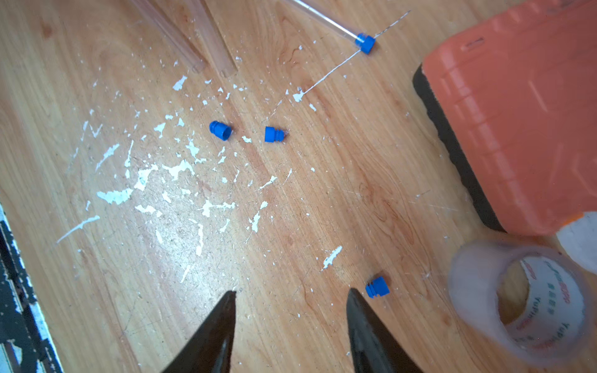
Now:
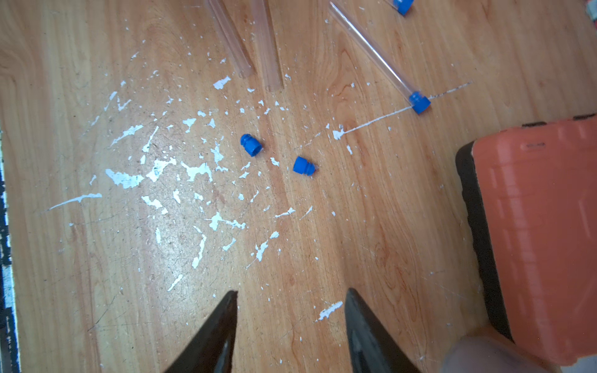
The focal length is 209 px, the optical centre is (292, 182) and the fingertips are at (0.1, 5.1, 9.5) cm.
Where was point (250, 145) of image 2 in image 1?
[218, 129]
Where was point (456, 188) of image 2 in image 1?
[421, 111]
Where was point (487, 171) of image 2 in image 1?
[439, 82]
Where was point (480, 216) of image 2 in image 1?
[446, 127]
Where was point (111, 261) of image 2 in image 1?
[123, 272]
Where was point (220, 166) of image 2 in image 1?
[198, 158]
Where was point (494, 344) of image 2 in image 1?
[491, 242]
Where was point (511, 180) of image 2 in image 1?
[460, 81]
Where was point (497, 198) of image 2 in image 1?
[454, 104]
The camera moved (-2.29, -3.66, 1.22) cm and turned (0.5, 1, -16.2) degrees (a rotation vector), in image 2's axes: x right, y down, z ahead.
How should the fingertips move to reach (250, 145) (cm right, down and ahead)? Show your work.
In image 1: (218, 129)
Lens distortion: small
With the camera's turn undone = (218, 129) rotated by (-0.5, -1, 16.2) degrees = (232, 112)
Parallax in y = 112 − 145 = -33 px
Pixels from centre = 112 − 182 = -70 px
Depth = (focal length × move down − pixels from centre × move ahead) / parallax = (209 × (-3.66) − (-70) × 1.22) / (-33) = (-764.94 − (-85.4)) / (-33) = -679.54 / (-33) = 20.6 cm
Right of the camera ≈ -4.1 cm
Down from the camera ≈ -3.4 cm
From the fingertips = (right, down, depth) − fingertips = (-4.1, -3.4, 20.6) − (0.1, 5.1, 9.5) = (-4.2, -8.5, 11.1) cm
If I closed now, would that point be between the fingertips? no
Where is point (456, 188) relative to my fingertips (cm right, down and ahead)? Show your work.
In image 1: (421, 111)
Lens distortion: small, but non-square pixels can throw off triangulation
Depth by eye ≈ 23.7 cm
Right of the camera = (x − centre x) × depth / focal length = (456 − 292) × 23.7 / 209 = 18.6 cm
Down from the camera = (y − centre y) × depth / focal length = (188 − 182) × 23.7 / 209 = 0.7 cm
From the fingertips = (right, down, depth) − fingertips = (18.6, 0.7, 23.7) − (0.1, 5.1, 9.5) = (18.5, -4.4, 14.2) cm
If I closed now, would that point be between the fingertips? no
